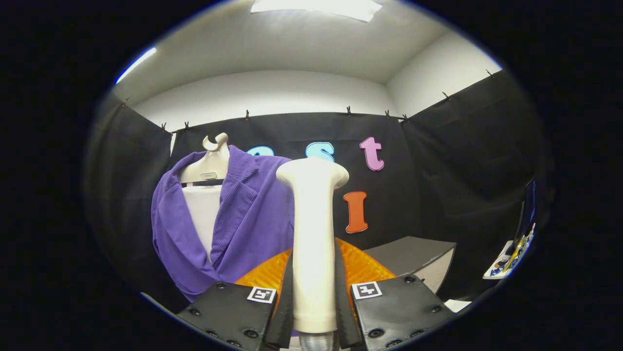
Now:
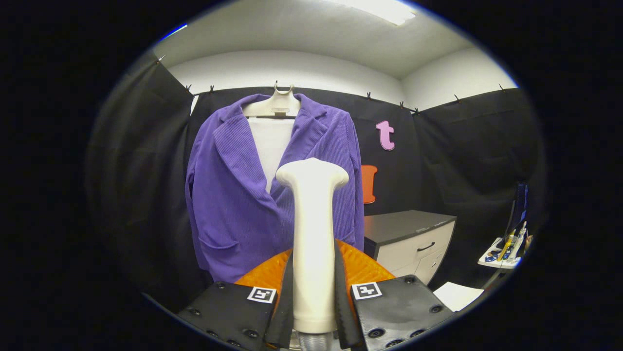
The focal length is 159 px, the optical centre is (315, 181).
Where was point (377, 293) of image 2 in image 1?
on the gripper
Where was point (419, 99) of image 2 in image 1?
[408, 103]
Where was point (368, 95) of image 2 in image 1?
[348, 110]
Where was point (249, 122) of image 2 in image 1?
[185, 192]
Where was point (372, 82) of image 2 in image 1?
[354, 93]
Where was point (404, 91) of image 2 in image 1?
[390, 97]
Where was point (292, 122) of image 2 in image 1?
[219, 190]
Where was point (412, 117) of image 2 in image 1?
[401, 126]
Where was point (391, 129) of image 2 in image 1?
[378, 146]
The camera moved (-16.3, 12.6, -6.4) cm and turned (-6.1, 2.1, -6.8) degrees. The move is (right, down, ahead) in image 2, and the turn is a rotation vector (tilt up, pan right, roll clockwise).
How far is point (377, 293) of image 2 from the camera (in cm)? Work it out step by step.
Match in image 1: it moves with the camera, so can't triangulate
Depth by eye ≈ 5.4 cm
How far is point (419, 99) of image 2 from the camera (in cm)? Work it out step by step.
Match in image 1: (408, 103)
Lens distortion: too large to triangulate
Depth by eye ≈ 160.6 cm
